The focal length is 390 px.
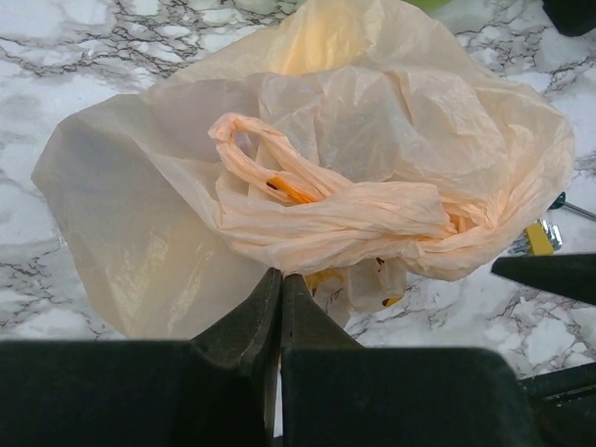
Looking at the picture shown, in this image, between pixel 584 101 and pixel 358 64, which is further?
pixel 584 101

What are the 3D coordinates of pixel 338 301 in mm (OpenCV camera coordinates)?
(25, 48, 237)

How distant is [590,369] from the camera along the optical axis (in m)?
0.376

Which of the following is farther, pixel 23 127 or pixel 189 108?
pixel 23 127

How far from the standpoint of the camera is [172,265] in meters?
0.227

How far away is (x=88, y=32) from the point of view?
0.301 metres

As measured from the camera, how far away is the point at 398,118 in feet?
0.595

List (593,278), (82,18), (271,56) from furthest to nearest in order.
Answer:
(82,18) > (271,56) > (593,278)

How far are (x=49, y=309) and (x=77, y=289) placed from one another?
23 mm

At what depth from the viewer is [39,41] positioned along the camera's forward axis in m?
0.292

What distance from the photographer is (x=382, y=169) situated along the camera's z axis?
0.598 feet

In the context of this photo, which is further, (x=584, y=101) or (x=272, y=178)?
(x=584, y=101)

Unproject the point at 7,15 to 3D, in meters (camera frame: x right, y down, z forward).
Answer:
(-0.218, -0.156, 0.289)

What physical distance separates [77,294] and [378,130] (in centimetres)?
24.2

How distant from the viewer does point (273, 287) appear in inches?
4.82

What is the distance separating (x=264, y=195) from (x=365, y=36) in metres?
0.165

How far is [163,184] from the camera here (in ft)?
0.738

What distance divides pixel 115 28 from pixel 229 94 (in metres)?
0.152

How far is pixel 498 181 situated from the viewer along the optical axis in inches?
7.15

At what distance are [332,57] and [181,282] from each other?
17.8cm

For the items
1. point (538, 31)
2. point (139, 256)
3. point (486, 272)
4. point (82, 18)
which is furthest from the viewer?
point (538, 31)

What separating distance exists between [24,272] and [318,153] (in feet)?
0.769

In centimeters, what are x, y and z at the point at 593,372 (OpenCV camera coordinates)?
(29.7, 14.9, 37.7)
